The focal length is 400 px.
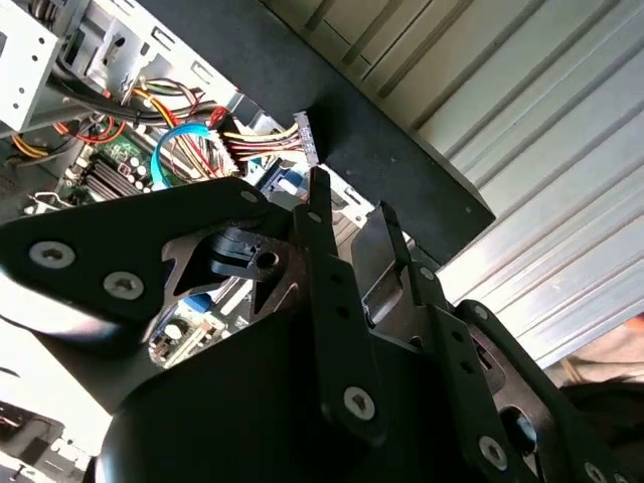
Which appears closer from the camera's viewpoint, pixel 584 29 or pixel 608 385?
pixel 584 29

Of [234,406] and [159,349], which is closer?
[234,406]

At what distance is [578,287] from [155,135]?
1.424 ft

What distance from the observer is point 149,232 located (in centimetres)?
8.3

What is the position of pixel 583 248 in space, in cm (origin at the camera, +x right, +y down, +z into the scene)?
(24.7, 0.8, 37.1)

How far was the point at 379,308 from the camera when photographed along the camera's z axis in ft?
0.416

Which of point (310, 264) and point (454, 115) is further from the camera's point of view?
point (454, 115)

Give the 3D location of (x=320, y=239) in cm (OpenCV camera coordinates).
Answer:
(0.0, 0.0, 10.9)

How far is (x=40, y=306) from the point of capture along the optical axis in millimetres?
62

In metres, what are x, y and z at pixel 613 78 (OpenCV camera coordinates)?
(0.229, -0.126, 0.309)

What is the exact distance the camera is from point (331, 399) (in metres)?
0.063

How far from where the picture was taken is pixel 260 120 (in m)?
0.190

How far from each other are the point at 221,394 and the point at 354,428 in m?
0.022

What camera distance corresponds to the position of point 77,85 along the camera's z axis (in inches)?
10.66

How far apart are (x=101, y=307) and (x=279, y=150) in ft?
0.442

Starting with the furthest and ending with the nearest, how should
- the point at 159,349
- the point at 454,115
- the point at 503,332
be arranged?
the point at 159,349
the point at 454,115
the point at 503,332

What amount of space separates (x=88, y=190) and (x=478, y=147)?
0.373 m

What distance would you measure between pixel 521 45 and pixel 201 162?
0.283 m

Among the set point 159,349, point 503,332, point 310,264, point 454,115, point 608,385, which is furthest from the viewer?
point 608,385

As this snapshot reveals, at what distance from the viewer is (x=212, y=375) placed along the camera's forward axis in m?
0.066

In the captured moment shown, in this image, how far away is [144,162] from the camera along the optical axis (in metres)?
0.369

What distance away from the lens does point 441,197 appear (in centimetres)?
18.9

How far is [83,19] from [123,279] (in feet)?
1.174
